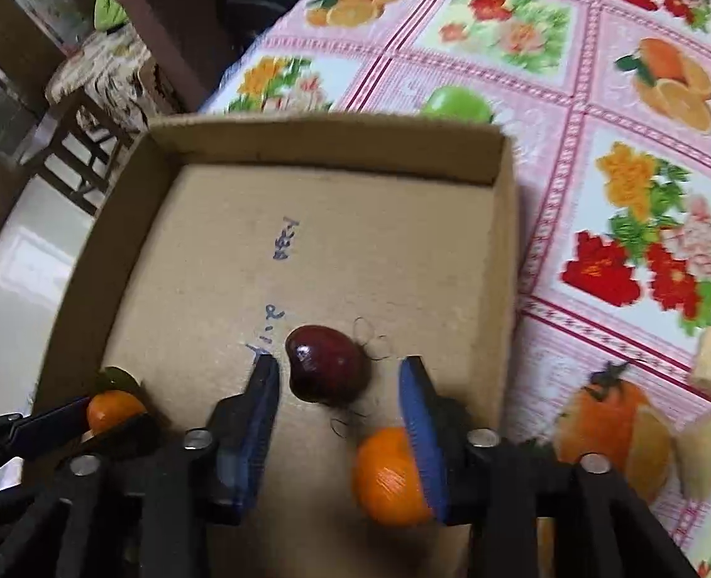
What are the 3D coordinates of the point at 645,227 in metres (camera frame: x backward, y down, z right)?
(-0.146, -0.027, 0.139)

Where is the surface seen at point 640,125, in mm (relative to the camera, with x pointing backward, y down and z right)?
(-160, -88, 163)

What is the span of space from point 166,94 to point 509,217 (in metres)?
1.460

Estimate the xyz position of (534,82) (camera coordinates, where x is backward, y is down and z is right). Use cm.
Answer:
(-18.6, -11.8, 10.7)

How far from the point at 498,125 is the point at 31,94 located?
3134 mm

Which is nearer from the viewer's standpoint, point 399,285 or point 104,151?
point 399,285

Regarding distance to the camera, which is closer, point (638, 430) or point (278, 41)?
point (638, 430)

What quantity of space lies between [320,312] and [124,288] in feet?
0.418

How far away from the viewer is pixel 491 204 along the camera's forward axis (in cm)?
16.9

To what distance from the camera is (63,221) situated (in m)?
1.627

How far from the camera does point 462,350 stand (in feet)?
0.495

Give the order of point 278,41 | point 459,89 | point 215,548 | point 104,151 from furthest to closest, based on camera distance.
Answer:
point 104,151
point 278,41
point 459,89
point 215,548

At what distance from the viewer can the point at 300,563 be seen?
0.431 ft

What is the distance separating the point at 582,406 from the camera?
0.133 metres

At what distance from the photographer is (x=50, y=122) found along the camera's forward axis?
1138 mm

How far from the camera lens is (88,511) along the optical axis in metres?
0.053

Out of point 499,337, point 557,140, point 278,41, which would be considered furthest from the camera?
point 278,41

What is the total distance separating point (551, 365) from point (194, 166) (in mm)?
227

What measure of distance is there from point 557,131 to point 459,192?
0.069 meters

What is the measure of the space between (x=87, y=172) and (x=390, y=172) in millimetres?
1579

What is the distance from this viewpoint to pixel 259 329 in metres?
0.172

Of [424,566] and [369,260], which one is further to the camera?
[369,260]

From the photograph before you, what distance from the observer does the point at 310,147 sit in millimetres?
184
